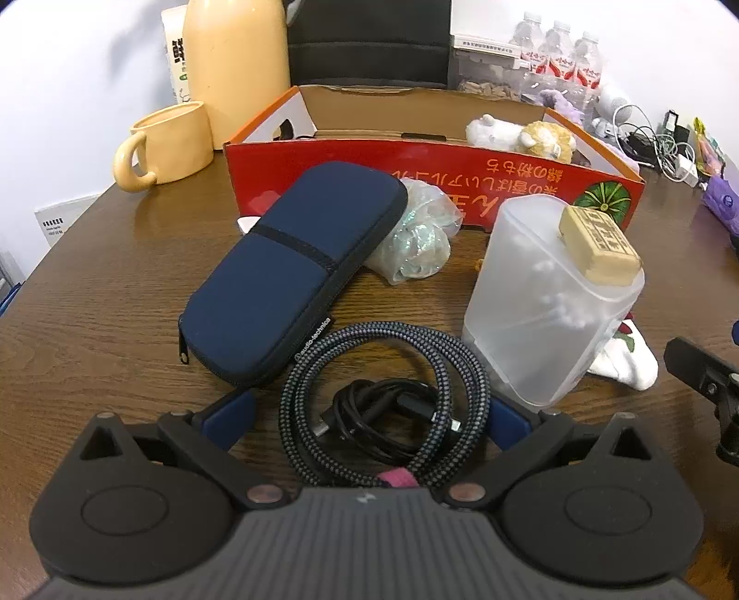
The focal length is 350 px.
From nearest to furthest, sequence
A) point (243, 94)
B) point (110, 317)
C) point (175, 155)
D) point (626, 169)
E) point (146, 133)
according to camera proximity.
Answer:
point (110, 317)
point (626, 169)
point (146, 133)
point (175, 155)
point (243, 94)

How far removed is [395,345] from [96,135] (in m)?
0.917

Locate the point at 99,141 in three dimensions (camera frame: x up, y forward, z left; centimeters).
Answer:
(41.7, 58.9, 66.9)

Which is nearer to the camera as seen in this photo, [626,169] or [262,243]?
[262,243]

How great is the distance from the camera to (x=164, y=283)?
0.703 ft

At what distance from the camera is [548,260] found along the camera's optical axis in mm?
106

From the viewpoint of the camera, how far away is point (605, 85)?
17.96 inches

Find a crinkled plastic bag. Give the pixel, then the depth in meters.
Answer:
[420, 236], 0.187 meters

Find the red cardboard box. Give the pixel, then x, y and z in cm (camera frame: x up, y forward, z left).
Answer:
(354,152), at (10.1, 20.7, 0.9)

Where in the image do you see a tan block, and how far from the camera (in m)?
(598, 247), 0.090 m

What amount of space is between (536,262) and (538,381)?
5.1cm

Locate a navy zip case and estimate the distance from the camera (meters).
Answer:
(291,273), 0.160 meters

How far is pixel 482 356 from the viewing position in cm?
15.4

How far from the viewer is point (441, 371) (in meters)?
0.136

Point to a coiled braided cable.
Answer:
[471, 385]

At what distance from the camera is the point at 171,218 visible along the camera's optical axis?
27.8cm

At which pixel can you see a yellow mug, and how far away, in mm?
(166,146), 303 mm

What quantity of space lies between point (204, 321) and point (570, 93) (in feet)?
2.265

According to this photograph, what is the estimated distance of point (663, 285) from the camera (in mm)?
220

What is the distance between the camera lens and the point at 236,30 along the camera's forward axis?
0.922 feet

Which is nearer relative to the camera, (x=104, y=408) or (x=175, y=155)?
(x=104, y=408)

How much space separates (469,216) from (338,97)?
258 millimetres

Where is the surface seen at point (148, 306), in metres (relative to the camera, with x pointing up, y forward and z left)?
(0.001, 0.199, 0.147)
